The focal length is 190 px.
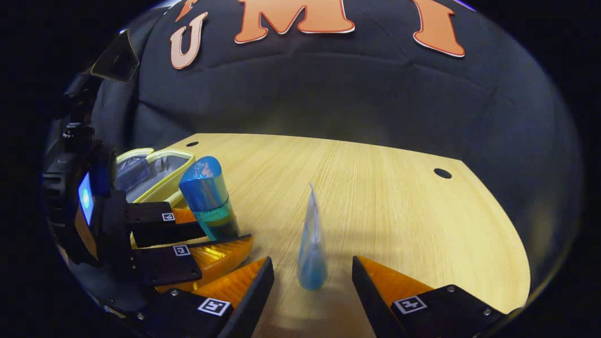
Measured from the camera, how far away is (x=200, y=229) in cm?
17.7

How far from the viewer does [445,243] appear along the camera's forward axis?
0.625 feet

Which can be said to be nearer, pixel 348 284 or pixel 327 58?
pixel 348 284

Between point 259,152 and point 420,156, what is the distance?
1.571 ft

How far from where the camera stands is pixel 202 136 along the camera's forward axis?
27.44 inches

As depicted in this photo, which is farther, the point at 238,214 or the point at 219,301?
the point at 238,214

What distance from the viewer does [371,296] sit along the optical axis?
0.262ft

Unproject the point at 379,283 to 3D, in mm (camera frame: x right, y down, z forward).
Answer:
(51, 83, 88)

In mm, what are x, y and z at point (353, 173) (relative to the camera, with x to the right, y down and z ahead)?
(114, 11, 384)

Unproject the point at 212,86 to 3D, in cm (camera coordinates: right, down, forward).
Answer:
(-33.2, -35.8, 56.4)

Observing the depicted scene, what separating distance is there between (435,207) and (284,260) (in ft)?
0.935

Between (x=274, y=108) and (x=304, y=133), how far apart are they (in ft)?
0.452

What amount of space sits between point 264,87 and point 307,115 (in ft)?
0.568

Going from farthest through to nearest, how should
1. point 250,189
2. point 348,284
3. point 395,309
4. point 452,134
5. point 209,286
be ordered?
point 452,134, point 250,189, point 348,284, point 209,286, point 395,309

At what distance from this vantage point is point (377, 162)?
0.429 m

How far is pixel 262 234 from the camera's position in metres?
0.241

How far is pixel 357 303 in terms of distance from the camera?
0.136 metres

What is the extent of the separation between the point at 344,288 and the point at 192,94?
2.747ft

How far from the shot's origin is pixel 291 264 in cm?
19.3

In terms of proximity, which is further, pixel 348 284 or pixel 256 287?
pixel 348 284

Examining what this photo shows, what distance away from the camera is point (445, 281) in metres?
0.133

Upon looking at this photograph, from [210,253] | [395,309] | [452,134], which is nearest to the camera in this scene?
[395,309]

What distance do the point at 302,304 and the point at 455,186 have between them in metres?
0.426
